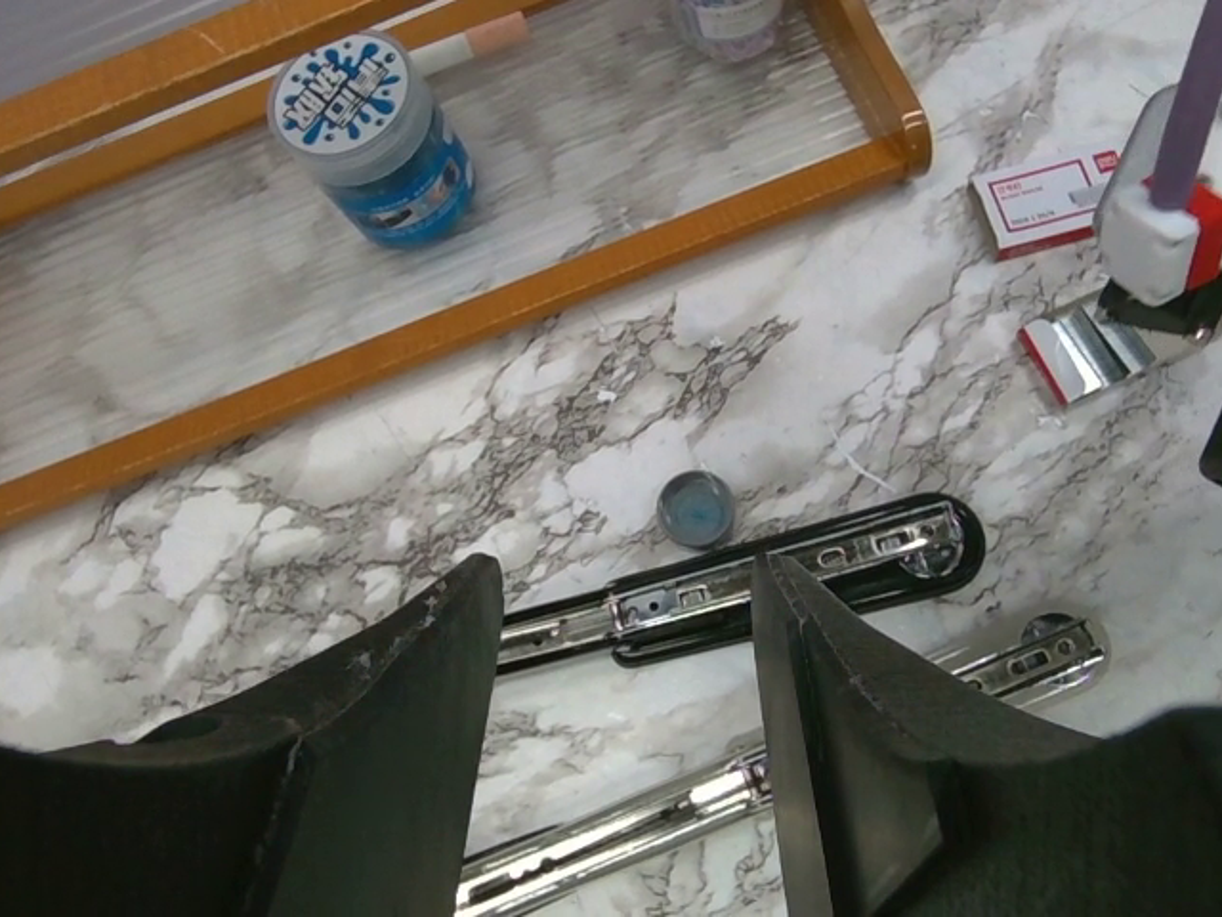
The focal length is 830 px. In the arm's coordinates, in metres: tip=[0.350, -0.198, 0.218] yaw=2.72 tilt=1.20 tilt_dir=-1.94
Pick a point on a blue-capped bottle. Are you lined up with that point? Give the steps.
Blue-capped bottle: pixel (356, 115)
Where the gripper would land if it went straight down: (715, 670)
Error right in the picture ≈ -0.133 m
Error up in the picture ≈ 0.212 m
Picture right, in the arm's axes = (cos(yaw), sin(yaw)) = (cos(2.72), sin(2.72)) = (-0.912, 0.409)
Picture up, in the arm's axes = (-sin(yaw), cos(yaw)) = (-0.409, -0.912)
Move = error right × picture right + error up × picture up = -0.133 × (-0.912, 0.409) + 0.212 × (-0.409, -0.912) = (0.035, -0.248) m
Goal = tip + move = (0.350, -0.198) + (0.035, -0.248) = (0.385, -0.446) m
Length of the move = √(0.035² + (-0.248)²) = 0.250 m
Lined up (within 0.02 m)? 0.250 ≥ 0.02, so no
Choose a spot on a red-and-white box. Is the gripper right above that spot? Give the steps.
Red-and-white box: pixel (1035, 195)
Where the gripper would land if it went straight down: (715, 670)
Error right in the picture ≈ 0.149 m
Error up in the picture ≈ 0.201 m
Picture right, in the arm's axes = (cos(yaw), sin(yaw)) = (cos(2.72), sin(2.72)) = (-0.912, 0.409)
Picture up, in the arm's axes = (-sin(yaw), cos(yaw)) = (-0.409, -0.912)
Move = error right × picture right + error up × picture up = 0.149 × (-0.912, 0.409) + 0.201 × (-0.409, -0.912) = (-0.218, -0.122) m
Goal = tip + move = (0.350, -0.198) + (-0.218, -0.122) = (0.132, -0.320) m
Length of the move = √((-0.218)² + (-0.122)²) = 0.250 m
Lined up (within 0.02 m)? 0.250 ≥ 0.02, so no
